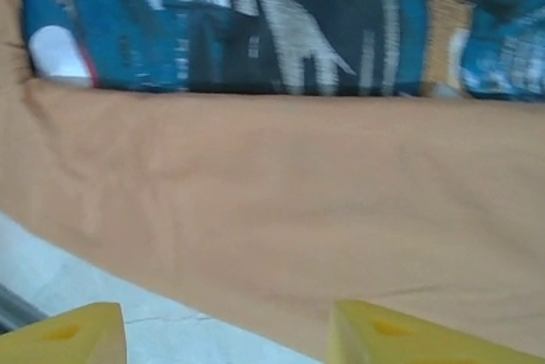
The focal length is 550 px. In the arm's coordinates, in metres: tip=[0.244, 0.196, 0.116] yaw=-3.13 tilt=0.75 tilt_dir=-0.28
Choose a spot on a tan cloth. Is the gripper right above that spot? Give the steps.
Tan cloth: at (508, 225)
Spot straight below the gripper: (454, 166)
Offset right in the image ≈ 0.017 m
Offset up in the image ≈ -0.015 m
Image right, in the arm's axes = (cos(yaw), sin(yaw)) = (cos(-3.13), sin(-3.13)) = (-1.000, -0.012)
Image up, in the arm's axes = (-sin(yaw), cos(yaw)) = (0.012, -1.000)
Move = offset right × image right + offset up × image up = 0.017 × (-1.000, -0.012) + (-0.015) × (0.012, -1.000) = (-0.017, 0.015) m
New position = tip + move = (0.244, 0.196) + (-0.017, 0.015) = (0.227, 0.211) m
Distance to move = √((-0.017)² + 0.015²) = 0.023 m
Lined up (within 0.02 m)? 0.023 ≥ 0.02, so no
